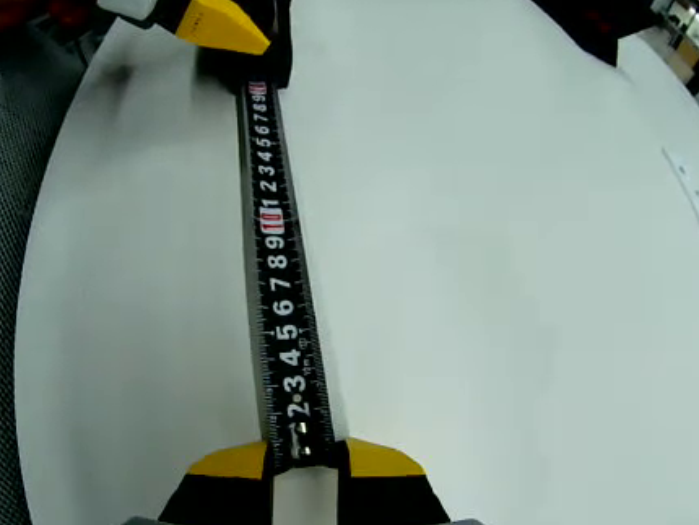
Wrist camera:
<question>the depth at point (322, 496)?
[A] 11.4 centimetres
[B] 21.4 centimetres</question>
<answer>A</answer>
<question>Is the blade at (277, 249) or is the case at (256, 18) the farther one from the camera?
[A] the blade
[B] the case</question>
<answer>B</answer>
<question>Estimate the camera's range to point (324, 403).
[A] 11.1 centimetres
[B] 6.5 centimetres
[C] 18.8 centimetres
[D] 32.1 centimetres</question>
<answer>A</answer>
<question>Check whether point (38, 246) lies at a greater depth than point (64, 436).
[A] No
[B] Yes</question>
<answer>B</answer>
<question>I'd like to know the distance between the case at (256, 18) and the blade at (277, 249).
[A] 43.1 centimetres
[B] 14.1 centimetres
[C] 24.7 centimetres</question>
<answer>B</answer>
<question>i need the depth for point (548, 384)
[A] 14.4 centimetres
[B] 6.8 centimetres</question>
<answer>A</answer>
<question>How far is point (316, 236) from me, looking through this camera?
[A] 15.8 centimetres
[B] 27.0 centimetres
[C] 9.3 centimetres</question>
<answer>A</answer>
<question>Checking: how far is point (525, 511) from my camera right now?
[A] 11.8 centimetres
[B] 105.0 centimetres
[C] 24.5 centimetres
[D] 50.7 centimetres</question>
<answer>A</answer>
